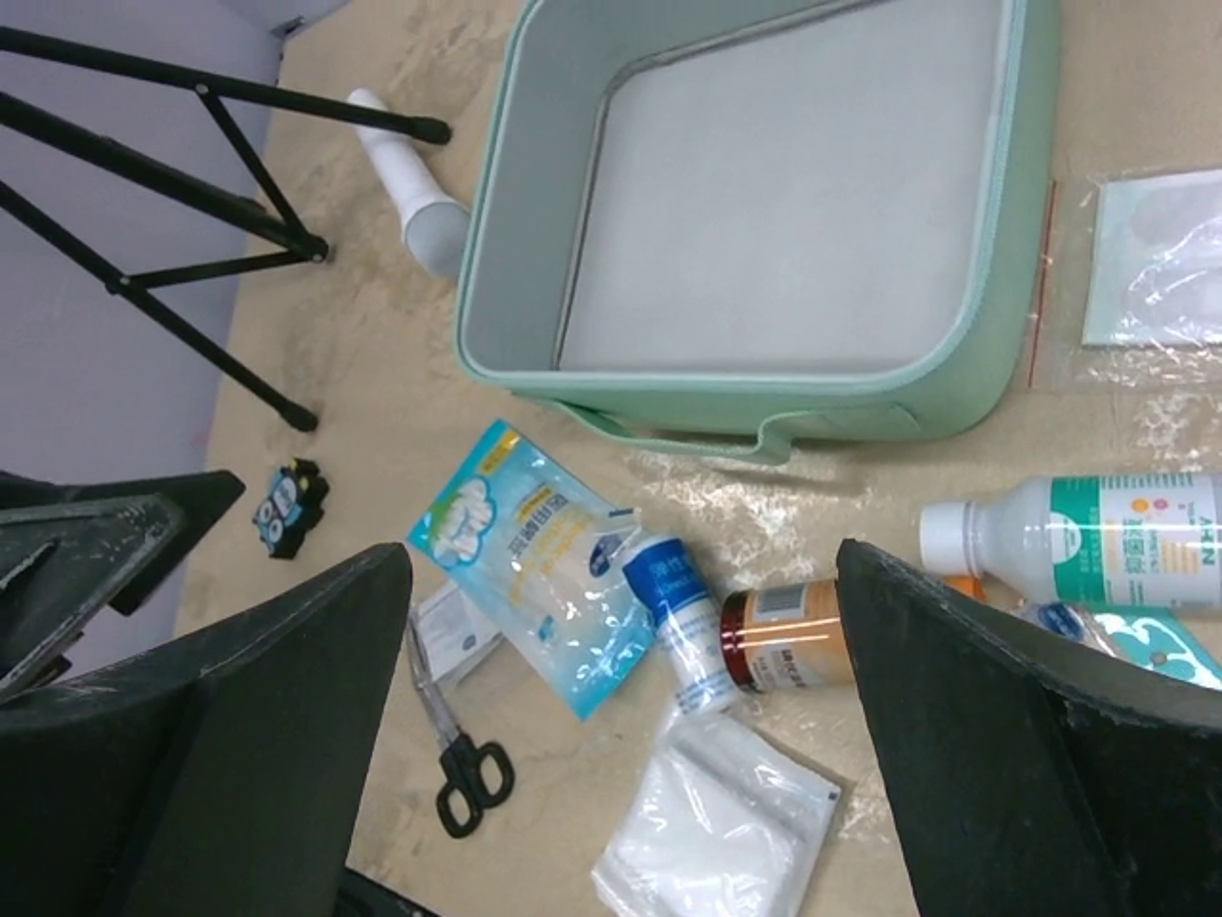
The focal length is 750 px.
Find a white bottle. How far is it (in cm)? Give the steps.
Location: (1121, 539)
Endpoints: (1071, 478), (1071, 600)
Span in pixels = 600 - 478 = 122 px
Real span: about 4.1 cm
Depth = focal length * real span / span in pixels = 750 * 4.1 / 122 = 25.2 cm
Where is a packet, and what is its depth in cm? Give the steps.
Location: (516, 530)
Endpoints: (490, 619), (608, 505)
Span in pixels = sqrt((608 - 490)^2 + (619 - 505)^2) = 164 px
Real span: about 9.1 cm
Depth = focal length * real span / span in pixels = 750 * 9.1 / 164 = 41.6 cm
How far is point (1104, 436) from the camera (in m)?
0.28
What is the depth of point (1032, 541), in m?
0.25
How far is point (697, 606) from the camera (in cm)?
34.0
